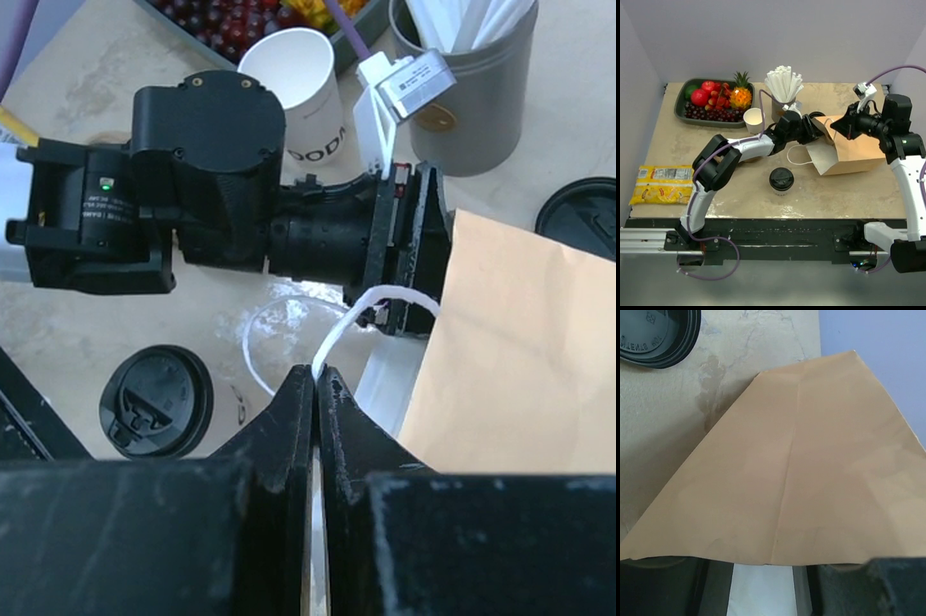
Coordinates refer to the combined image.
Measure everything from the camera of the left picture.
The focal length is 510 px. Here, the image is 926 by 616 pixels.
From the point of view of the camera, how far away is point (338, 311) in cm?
47.7

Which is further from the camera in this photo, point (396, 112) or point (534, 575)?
point (396, 112)

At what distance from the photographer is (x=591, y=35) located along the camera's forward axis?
0.486m

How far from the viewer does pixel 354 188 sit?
291 millimetres

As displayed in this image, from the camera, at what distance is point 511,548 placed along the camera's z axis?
3.0cm

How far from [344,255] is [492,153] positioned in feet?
0.798

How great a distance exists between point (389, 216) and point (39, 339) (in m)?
0.462

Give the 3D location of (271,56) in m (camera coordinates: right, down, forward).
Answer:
(-0.033, -0.227, 0.460)

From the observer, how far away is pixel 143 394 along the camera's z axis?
0.376 meters

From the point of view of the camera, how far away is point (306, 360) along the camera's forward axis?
470 mm

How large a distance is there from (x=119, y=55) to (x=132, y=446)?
21.64 inches

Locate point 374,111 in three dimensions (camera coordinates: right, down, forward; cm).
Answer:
(3.6, -10.8, 27.6)

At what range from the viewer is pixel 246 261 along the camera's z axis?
29.7cm

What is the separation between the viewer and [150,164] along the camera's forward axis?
0.734ft

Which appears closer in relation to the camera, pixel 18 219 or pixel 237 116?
pixel 237 116

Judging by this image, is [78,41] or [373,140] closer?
[373,140]

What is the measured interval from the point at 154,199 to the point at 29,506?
23.2cm
